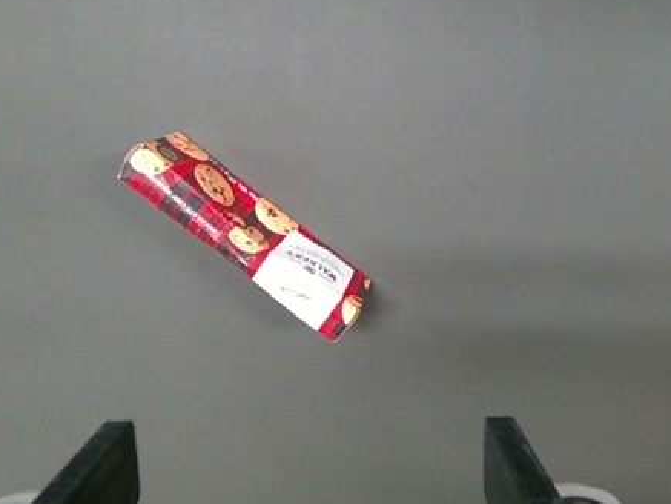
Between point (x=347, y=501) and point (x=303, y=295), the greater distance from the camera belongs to point (x=347, y=501).
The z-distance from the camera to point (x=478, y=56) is 51.9 cm.
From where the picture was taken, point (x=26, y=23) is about 52.3 cm away.
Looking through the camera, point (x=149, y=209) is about 57.1 cm away.
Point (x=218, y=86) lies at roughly 53.3 cm from the camera.
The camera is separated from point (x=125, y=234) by 56.9 cm.
